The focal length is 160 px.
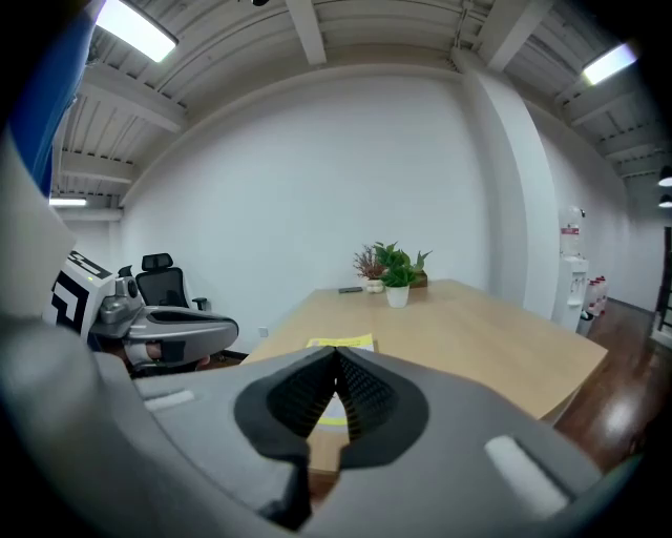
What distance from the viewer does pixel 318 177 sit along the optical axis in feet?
3.502

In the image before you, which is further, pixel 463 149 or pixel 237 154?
pixel 237 154

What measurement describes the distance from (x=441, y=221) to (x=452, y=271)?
1.236ft

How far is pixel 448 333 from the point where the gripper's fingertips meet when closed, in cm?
48.2

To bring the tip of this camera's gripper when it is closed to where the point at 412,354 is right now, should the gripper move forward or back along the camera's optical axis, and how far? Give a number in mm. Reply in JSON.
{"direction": "forward", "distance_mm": 248}

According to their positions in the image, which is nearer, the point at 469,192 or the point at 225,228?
the point at 469,192

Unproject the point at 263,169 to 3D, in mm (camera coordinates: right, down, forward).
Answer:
(-613, -806, 1107)

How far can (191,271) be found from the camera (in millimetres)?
1328

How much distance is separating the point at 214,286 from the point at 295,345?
1360mm

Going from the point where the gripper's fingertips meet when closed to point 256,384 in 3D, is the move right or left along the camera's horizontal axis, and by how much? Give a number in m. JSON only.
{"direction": "left", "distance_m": 0.027}

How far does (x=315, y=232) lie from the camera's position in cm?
112.2

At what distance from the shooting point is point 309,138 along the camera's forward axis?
103.1cm

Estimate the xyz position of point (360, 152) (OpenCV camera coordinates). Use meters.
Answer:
(0.166, -0.843, 1.006)

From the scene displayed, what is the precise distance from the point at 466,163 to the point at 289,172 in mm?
1397

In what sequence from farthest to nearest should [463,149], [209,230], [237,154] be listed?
[209,230], [237,154], [463,149]

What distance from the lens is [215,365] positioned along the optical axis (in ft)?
4.066

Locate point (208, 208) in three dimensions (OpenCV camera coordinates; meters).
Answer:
(-1.234, -0.568, 1.214)

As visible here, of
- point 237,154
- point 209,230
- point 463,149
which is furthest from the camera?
point 209,230

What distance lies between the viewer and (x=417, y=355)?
34.7cm

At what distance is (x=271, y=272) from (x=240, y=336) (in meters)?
0.775

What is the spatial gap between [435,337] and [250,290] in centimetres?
134.4

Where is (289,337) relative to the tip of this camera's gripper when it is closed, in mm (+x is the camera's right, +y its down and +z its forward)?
(-159, 185, 398)

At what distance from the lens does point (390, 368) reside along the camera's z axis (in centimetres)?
7.1

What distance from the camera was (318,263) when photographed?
1.145 meters

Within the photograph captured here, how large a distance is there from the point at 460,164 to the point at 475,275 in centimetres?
87.1

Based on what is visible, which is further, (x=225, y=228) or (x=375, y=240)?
(x=225, y=228)

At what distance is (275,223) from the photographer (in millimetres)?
1152
